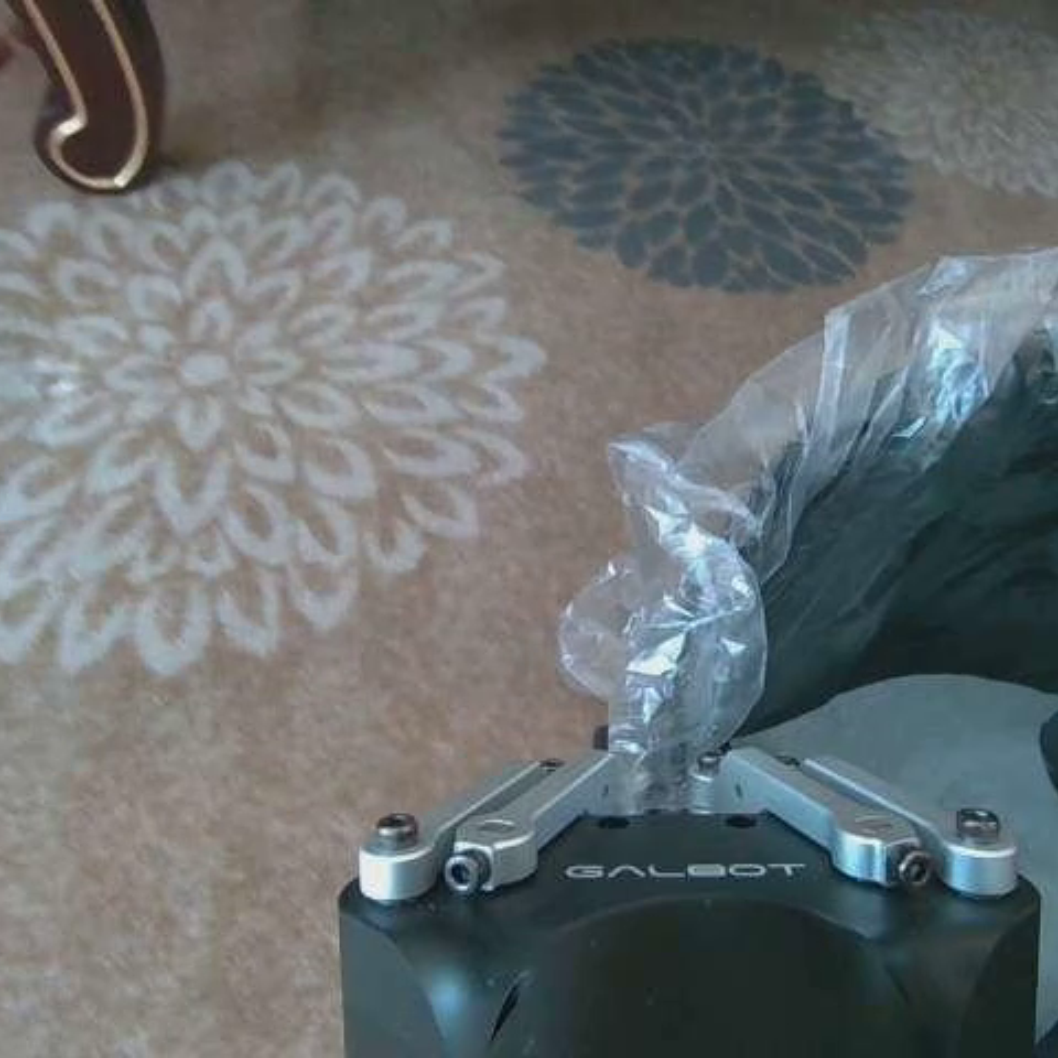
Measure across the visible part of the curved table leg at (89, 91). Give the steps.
Physical span ≈ 8.2 cm
Opposite edges: (47, 99), (162, 78)
Span in the image = √((162 − 47)² + (99 − 78)²) = 117 px
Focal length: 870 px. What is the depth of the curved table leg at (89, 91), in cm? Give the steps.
Distance = focal length × physical span ÷ span in the image = 870 × 8.2 ÷ 117 = 61.0 cm
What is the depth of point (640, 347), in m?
0.65
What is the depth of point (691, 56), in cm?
86.8
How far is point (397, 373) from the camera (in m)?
0.60
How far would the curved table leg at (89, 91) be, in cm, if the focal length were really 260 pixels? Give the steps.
Distance = focal length × physical span ÷ span in the image = 260 × 8.2 ÷ 117 = 18.2 cm
